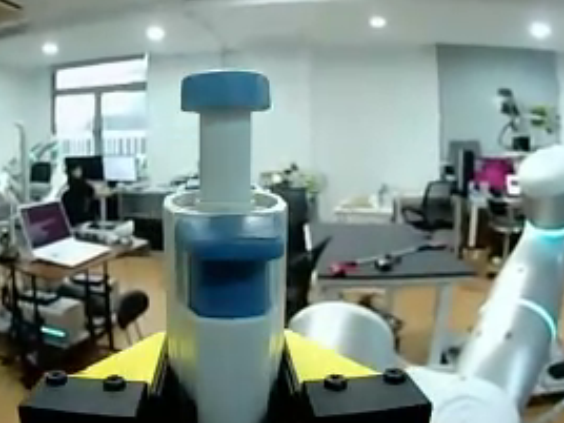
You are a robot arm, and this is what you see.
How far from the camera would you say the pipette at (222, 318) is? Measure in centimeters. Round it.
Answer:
around 9 centimeters
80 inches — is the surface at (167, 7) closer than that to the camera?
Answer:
no
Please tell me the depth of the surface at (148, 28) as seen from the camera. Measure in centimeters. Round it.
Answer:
around 417 centimeters
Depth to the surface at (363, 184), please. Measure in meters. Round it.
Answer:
around 5.31 meters
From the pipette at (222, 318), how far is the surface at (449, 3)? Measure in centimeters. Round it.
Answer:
around 414 centimeters
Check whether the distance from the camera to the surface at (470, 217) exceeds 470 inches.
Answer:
no
